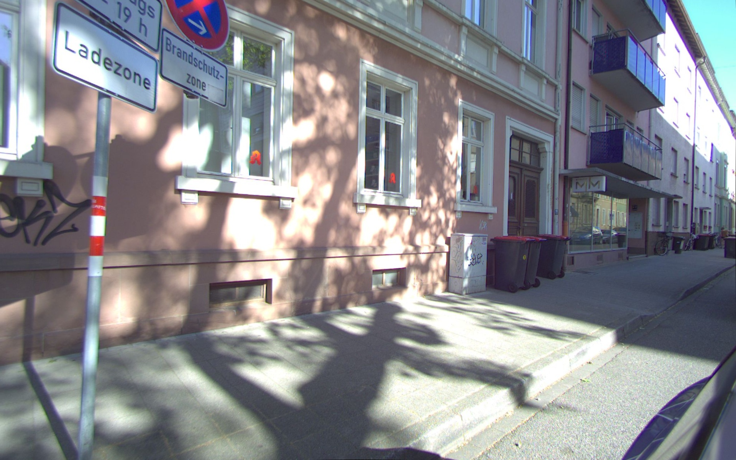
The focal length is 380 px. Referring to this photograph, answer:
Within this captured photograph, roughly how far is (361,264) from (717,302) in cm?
757

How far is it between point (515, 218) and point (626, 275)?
3762 mm

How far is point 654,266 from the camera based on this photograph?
41.4 ft

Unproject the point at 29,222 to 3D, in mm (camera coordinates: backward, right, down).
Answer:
(-3320, -2909, -27)

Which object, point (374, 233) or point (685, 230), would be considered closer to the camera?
point (374, 233)

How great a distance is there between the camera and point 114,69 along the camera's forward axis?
1.87 meters

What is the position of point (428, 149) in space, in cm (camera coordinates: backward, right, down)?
(-685, 118, -132)

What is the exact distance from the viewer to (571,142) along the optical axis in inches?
433

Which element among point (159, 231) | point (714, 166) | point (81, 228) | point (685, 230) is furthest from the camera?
point (714, 166)

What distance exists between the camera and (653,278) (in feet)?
32.6

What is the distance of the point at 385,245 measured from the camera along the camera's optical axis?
19.9 ft

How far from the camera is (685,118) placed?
22.0m

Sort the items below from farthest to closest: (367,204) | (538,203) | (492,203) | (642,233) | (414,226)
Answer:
(642,233) → (538,203) → (492,203) → (414,226) → (367,204)

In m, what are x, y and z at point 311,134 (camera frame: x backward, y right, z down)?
(-5.21, -0.70, -1.20)

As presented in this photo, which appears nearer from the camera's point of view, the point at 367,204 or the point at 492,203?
the point at 367,204

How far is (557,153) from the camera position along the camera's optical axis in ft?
33.9

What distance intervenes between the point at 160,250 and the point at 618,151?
12613 mm

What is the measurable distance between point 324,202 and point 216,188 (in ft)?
5.14

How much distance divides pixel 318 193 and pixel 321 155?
1.67 ft

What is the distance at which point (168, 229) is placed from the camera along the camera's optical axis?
406 centimetres

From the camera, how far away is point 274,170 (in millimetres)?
5045

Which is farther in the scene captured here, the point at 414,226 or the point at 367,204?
the point at 414,226

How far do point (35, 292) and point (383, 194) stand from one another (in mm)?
4320
